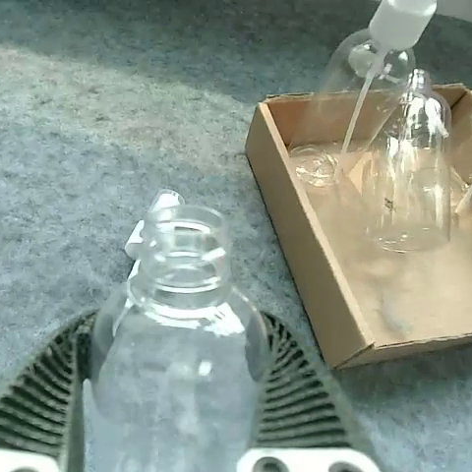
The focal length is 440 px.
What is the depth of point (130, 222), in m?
0.258
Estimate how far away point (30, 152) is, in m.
0.275
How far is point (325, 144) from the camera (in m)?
0.281
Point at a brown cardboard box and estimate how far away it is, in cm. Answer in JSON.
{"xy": [377, 304], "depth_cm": 24.9}
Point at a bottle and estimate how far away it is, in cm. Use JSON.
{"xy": [373, 61], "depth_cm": 21.4}
